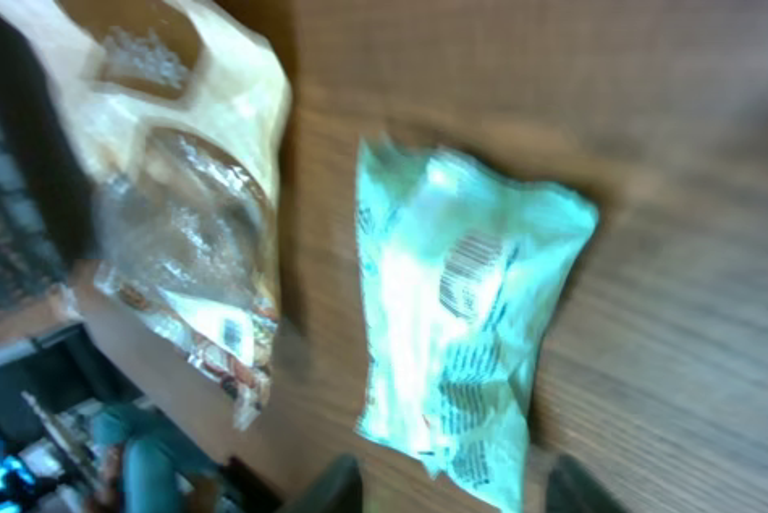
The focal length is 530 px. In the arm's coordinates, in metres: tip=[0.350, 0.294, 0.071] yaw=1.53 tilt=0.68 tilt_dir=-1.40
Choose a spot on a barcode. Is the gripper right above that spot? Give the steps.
Barcode: pixel (464, 275)
Where the gripper would land: (632, 291)
Gap right in the image ≈ -0.035 m
Gap up in the image ≈ 0.007 m
Image right, in the arm's axes = (cos(yaw), sin(yaw)) = (cos(1.53), sin(1.53)) = (0.041, 0.999)
Image up, in the arm's axes = (-sin(yaw), cos(yaw)) = (-0.999, 0.041)
Move = gap right × image right + gap up × image up = -0.035 × (0.041, 0.999) + 0.007 × (-0.999, 0.041) = (-0.008, -0.035) m
New position = tip + move = (0.350, 0.294) + (-0.008, -0.035) = (0.342, 0.259) m
Length of the move = √((-0.008)² + (-0.035)²) = 0.036 m
Lined up (within 0.02 m)? 0.036 ≥ 0.02, so no
